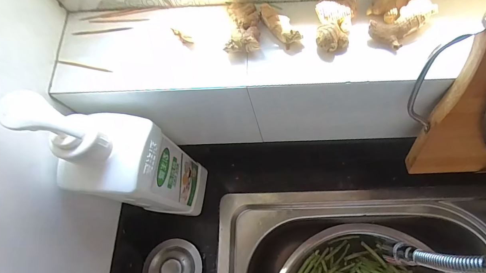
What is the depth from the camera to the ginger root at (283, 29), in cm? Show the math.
Edge pixels: (262, 3), (293, 43)
Real span parallel to the image plane ≈ 4.8 cm
Span in the image = sqrt((293 - 262)^2 + (43 - 3)^2) = 51 px
Focal length ≈ 280 px
Depth = focal length * real span / span in the image = 280 * 4.8 / 51 = 26.4 cm
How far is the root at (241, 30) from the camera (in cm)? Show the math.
Edge pixels: (241, 3), (241, 51)
Real span parallel to the image plane ≈ 4.6 cm
Span in the image = 51 - 3 = 48 px
Depth = focal length * real span / span in the image = 280 * 4.6 / 48 = 26.8 cm
